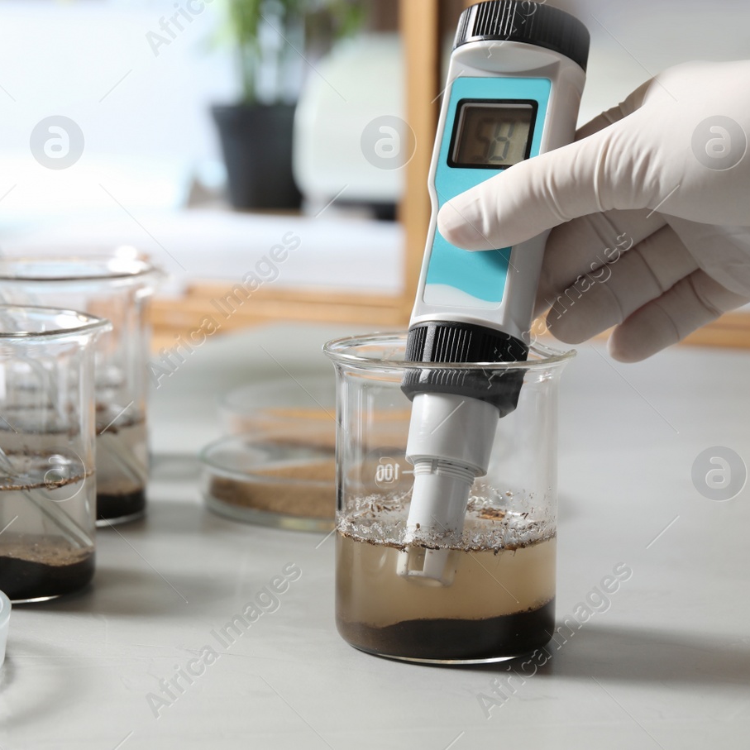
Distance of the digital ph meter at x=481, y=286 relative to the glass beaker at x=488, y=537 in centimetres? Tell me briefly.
Somewhere around 6.2cm.

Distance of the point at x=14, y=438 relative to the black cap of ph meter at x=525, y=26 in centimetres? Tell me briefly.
Somewhere around 17.4cm.

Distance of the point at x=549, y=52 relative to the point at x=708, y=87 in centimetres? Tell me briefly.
Somewhere around 4.3cm.

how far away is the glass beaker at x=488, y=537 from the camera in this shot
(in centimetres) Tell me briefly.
Depth: 45.7cm.

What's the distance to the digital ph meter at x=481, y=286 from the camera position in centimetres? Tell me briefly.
Depth: 47.2cm.

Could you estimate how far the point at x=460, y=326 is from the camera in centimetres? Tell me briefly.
Looks like 46.0cm.

